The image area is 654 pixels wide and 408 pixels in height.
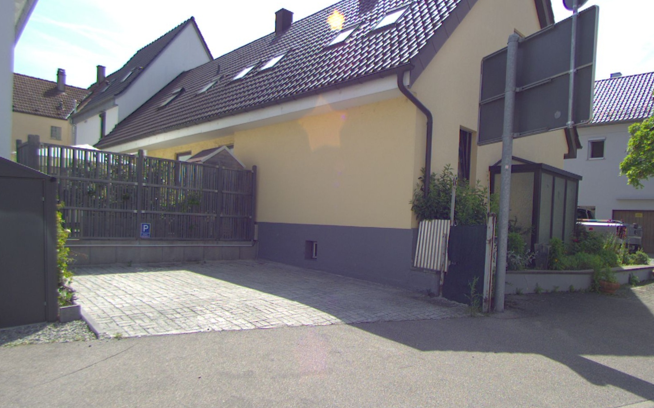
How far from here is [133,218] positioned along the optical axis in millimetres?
9729

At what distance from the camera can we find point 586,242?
35.2ft

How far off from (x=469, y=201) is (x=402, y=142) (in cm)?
162

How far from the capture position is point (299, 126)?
1065 cm

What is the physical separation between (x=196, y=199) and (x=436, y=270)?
237 inches

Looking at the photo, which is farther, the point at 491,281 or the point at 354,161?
the point at 354,161

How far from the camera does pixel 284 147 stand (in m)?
11.0

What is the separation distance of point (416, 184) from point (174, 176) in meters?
5.64

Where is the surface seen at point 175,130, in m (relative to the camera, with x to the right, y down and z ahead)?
(-4.80, -2.23, 14.13)

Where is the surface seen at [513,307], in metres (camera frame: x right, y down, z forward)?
(3.00, 1.60, 6.95)

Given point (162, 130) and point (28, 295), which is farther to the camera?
point (162, 130)

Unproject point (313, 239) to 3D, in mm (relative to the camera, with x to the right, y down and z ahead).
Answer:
(-329, 826, 10486)

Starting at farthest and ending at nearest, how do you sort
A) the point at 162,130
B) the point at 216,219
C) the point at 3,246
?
the point at 162,130 → the point at 216,219 → the point at 3,246

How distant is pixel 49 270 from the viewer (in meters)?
5.11

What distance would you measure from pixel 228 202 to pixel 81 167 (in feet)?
11.1

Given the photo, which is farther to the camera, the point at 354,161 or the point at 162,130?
the point at 162,130

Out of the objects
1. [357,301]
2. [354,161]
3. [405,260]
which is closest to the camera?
[357,301]

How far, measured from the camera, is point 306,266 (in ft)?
32.9

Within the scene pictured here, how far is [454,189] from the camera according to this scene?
802cm

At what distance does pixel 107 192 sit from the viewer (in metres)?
9.39

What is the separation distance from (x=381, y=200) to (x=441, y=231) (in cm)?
149

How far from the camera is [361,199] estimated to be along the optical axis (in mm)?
9037

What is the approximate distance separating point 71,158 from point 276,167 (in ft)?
14.6
